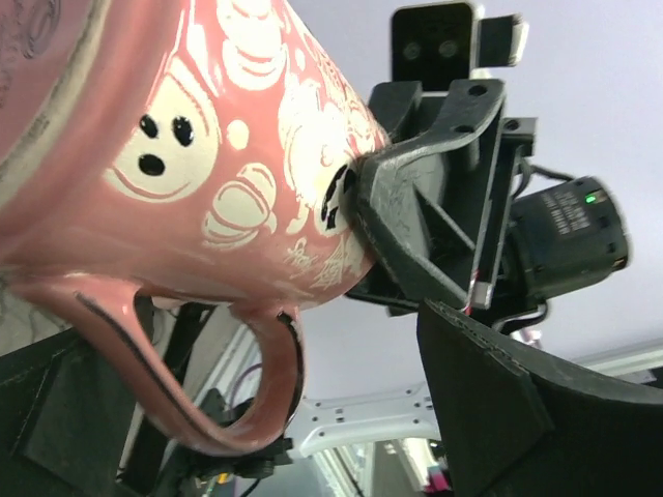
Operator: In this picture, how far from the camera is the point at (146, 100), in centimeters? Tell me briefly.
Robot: The camera sees the point at (146, 100) at a depth of 6.2 cm.
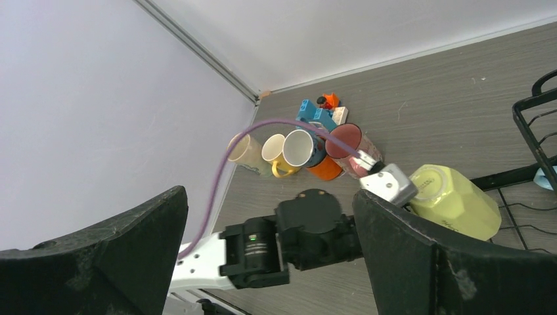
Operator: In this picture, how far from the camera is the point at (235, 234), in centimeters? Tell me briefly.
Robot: The camera sees the point at (235, 234) at a depth of 36.3 cm.
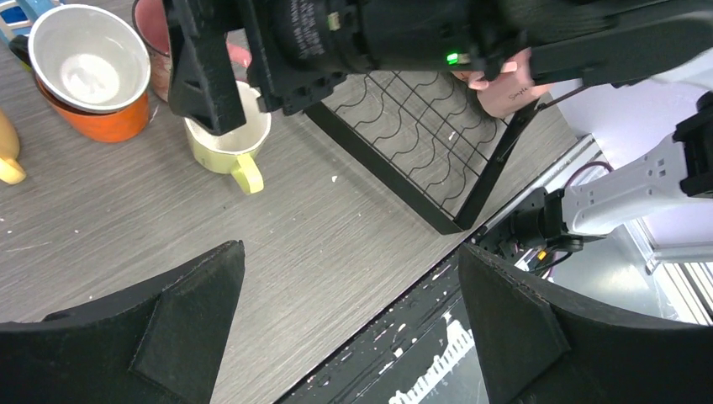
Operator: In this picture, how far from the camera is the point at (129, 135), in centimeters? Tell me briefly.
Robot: The camera sees the point at (129, 135) at a depth of 41.2 cm.
